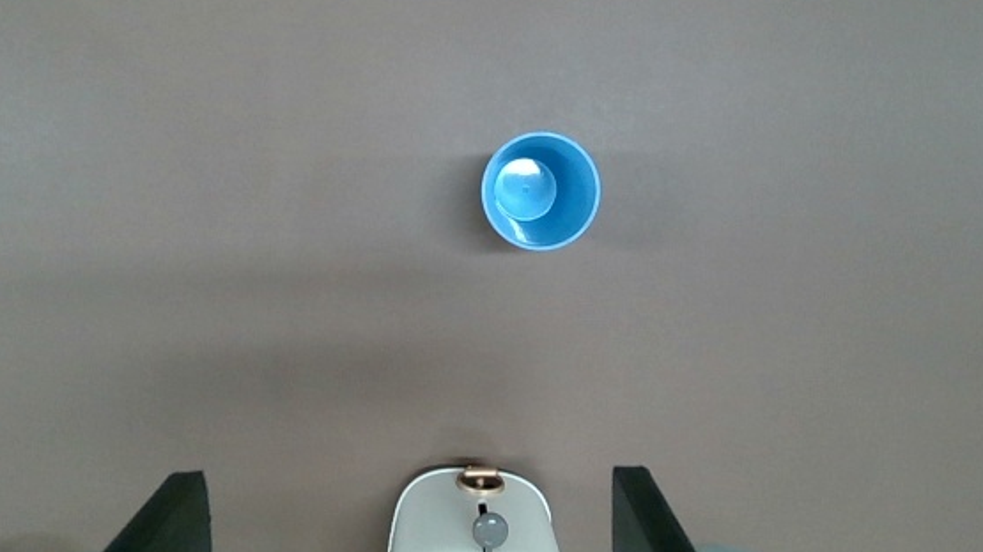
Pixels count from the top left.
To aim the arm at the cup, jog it 85 millimeters to the right and 45 millimeters up.
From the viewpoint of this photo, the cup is 571 millimeters away.
